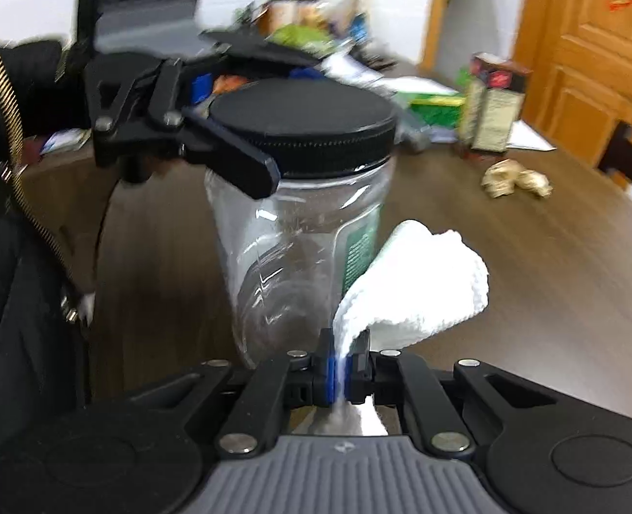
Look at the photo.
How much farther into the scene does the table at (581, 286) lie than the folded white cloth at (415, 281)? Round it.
15 cm

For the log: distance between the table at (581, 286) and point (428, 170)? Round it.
25 cm

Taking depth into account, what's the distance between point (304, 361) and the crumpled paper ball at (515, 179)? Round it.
45 cm

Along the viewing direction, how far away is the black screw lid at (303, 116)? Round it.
15 cm

